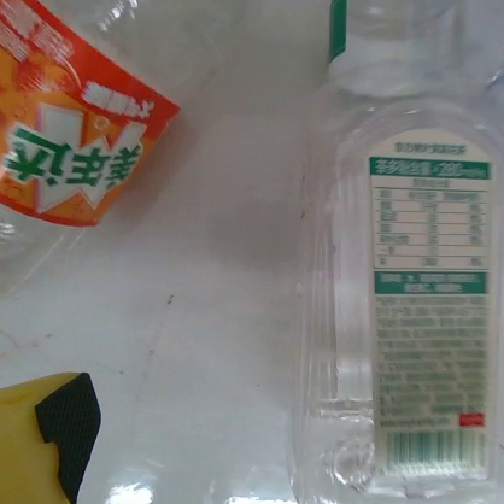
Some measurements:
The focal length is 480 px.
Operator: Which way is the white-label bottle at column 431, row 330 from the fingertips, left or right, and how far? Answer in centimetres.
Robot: Right by 2.2cm
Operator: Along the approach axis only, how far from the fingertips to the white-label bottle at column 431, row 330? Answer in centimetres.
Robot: About 1.4cm
